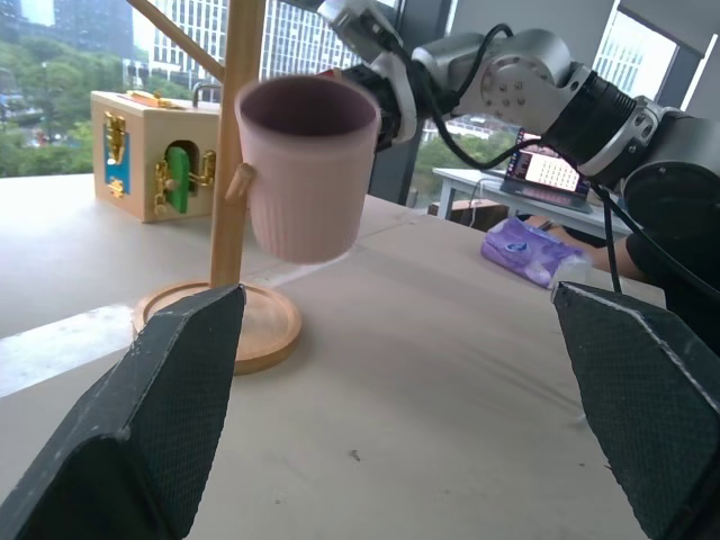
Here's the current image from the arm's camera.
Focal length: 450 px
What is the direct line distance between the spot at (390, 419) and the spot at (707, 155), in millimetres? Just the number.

281

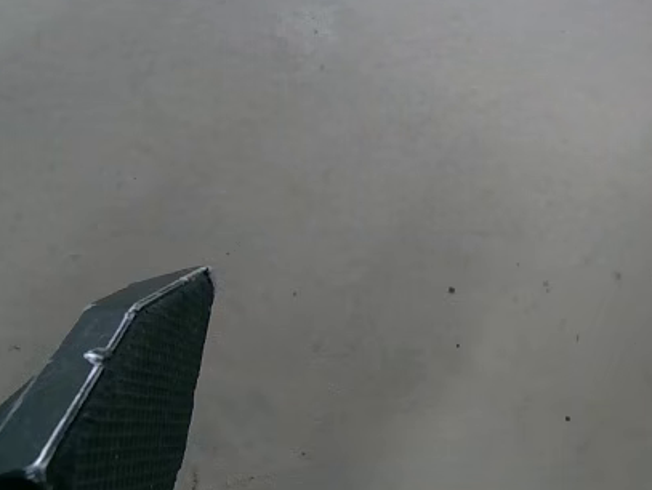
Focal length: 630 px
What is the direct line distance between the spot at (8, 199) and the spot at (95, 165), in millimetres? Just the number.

23

